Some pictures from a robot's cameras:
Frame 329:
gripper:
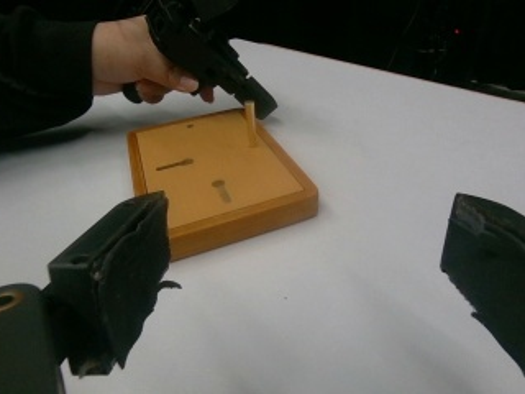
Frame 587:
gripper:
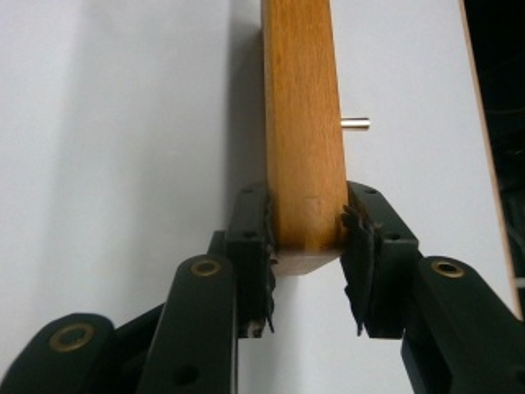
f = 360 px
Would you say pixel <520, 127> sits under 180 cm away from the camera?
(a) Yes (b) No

(a)

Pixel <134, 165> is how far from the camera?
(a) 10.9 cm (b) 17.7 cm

(b)

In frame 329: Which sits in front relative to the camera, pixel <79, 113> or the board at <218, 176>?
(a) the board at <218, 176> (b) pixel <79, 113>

(a)

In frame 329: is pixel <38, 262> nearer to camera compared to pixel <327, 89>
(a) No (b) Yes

(b)

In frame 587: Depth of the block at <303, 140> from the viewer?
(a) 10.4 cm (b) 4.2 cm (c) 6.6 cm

(a)

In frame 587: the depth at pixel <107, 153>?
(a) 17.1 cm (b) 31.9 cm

(a)

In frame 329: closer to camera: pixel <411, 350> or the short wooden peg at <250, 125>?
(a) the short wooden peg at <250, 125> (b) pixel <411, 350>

(b)

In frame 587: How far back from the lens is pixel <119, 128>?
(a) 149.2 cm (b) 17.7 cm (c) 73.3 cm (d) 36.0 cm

(b)

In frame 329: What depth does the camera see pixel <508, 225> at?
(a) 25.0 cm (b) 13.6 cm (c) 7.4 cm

(c)

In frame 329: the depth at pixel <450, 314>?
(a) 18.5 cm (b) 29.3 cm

(a)

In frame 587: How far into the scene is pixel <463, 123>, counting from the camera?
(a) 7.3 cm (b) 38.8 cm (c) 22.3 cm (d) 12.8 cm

(b)

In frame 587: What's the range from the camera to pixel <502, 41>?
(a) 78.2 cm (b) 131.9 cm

(b)

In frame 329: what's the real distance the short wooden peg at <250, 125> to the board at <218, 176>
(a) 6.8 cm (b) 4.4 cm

(a)

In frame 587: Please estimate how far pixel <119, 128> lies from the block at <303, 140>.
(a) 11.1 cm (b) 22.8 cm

(a)

